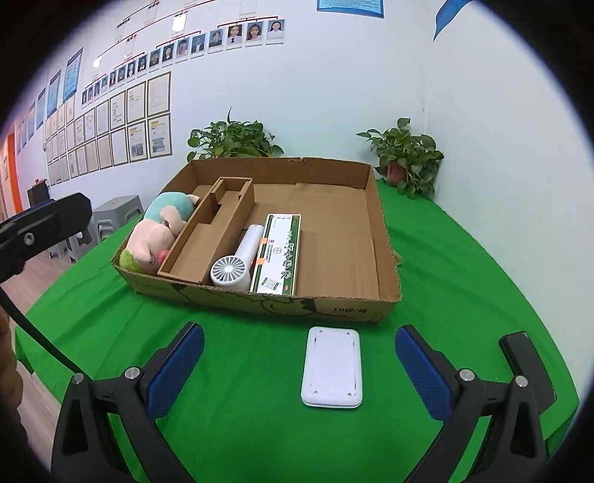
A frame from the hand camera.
Give me the range from the camera to the white hand fan. (in inches)
It may not be in the frame, in which case answer "N/A".
roughly 12.7 inches
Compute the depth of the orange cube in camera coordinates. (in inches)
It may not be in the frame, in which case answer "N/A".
N/A
What depth does the camera see the cardboard divider at in inches? It may not be in the frame, in which case answer "N/A".
roughly 15.0 inches
Any plush toy in view?
yes
